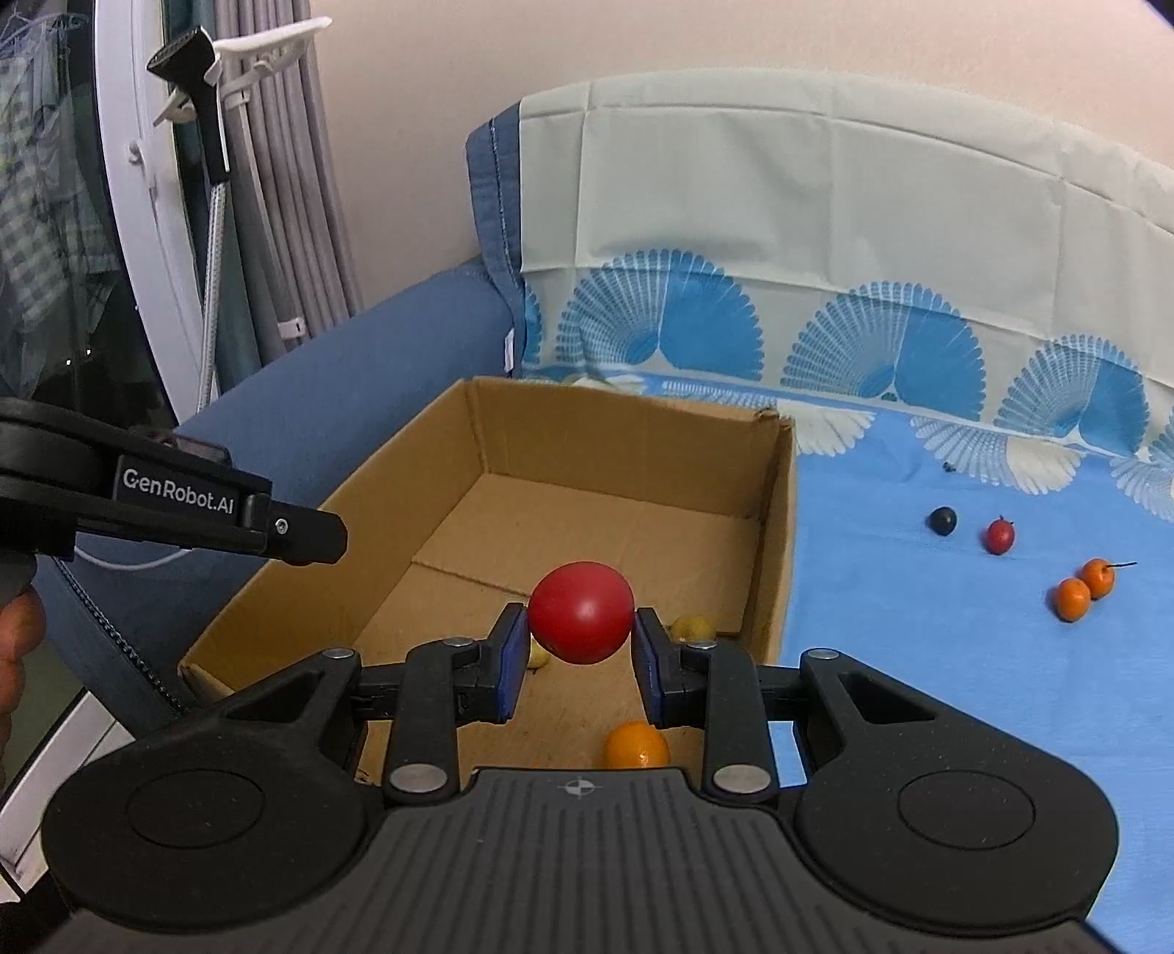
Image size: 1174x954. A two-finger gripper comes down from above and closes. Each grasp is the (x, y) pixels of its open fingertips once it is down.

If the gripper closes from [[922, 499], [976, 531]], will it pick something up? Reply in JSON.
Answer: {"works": false, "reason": "slips"}

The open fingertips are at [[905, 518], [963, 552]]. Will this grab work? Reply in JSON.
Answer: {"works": false, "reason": "misses"}

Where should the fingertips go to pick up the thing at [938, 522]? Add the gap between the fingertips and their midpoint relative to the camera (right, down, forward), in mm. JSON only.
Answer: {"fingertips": [[914, 508], [971, 540]], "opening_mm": 67, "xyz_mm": [337, 30, 435]}

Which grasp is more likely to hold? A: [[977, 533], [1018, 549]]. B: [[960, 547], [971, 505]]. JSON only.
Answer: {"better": "A", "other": "misses"}

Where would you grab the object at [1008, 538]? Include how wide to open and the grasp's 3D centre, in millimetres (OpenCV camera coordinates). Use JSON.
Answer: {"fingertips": [[977, 528], [1019, 552]], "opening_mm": 51, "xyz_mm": [388, 45, 404]}

